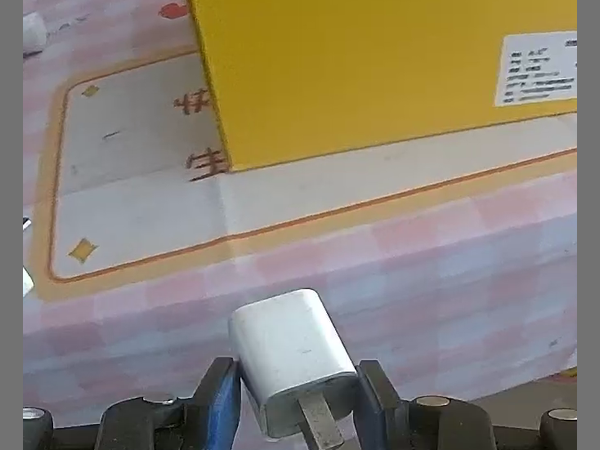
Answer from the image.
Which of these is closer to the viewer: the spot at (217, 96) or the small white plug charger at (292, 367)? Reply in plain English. Pretty sure it's the small white plug charger at (292, 367).
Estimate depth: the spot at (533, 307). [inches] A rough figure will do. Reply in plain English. It's 13 in away.
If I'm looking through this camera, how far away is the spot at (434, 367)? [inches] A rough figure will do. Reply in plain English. About 13 in from the camera.
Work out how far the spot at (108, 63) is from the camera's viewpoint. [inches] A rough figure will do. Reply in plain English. I'd say 17 in.
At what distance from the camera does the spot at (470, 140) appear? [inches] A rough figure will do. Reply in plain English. About 12 in from the camera.
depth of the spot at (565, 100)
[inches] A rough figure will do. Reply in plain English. Roughly 13 in.
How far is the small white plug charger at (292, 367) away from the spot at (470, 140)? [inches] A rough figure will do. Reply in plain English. Roughly 9 in in a straight line.
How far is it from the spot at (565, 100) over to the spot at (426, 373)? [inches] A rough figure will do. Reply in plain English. My estimate is 7 in.
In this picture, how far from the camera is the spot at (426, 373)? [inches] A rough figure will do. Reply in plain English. Depth: 13 in.
